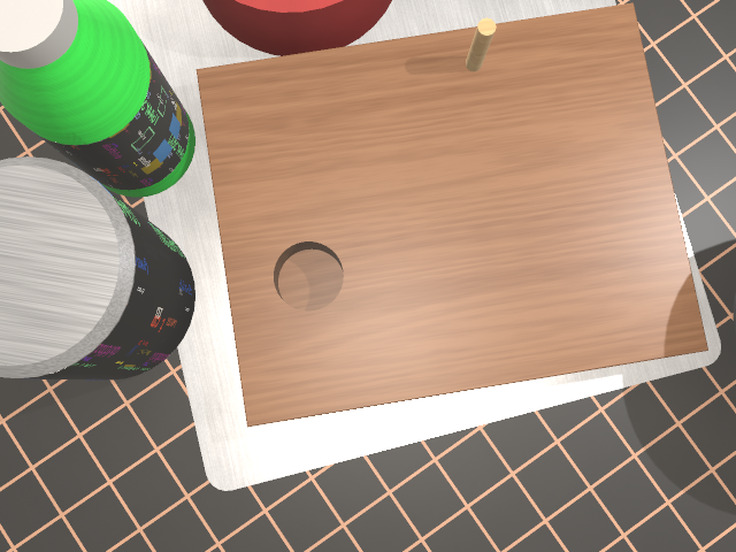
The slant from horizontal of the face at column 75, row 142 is 90 deg.
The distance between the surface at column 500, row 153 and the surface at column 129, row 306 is 7.0 in.
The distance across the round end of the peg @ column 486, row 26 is 0.3 in.
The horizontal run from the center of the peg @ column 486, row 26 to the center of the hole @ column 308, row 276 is 4.7 in.
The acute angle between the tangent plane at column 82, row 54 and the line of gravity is 25 deg.
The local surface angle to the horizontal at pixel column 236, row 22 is 90 deg.
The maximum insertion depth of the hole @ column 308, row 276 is 0.8 in.
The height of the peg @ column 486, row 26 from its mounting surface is 1.5 in.
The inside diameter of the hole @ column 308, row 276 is 1.2 in.
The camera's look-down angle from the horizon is 83 deg.
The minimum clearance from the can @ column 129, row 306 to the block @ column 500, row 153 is 0.7 in.
